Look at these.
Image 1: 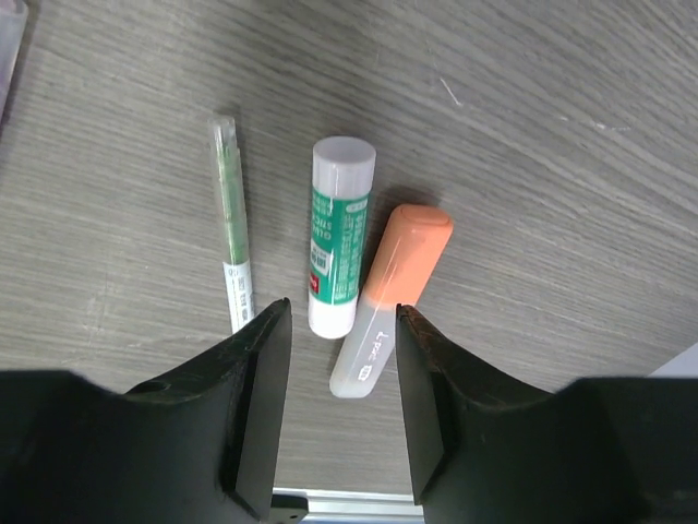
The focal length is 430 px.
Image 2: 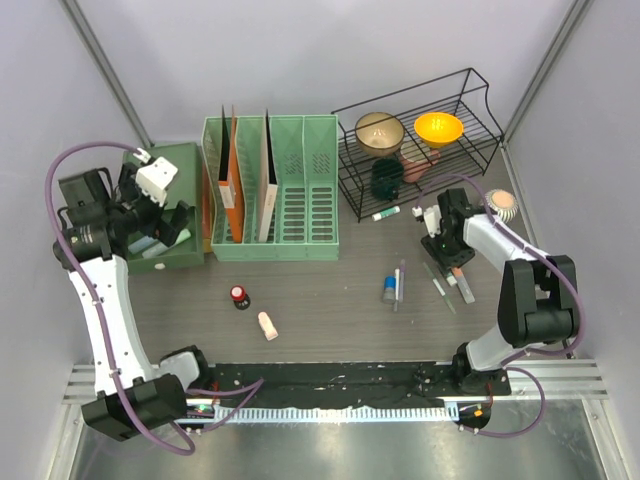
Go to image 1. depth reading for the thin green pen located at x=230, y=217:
0.144 meters.
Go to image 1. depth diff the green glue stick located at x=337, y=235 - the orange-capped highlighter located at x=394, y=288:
-0.025 meters.
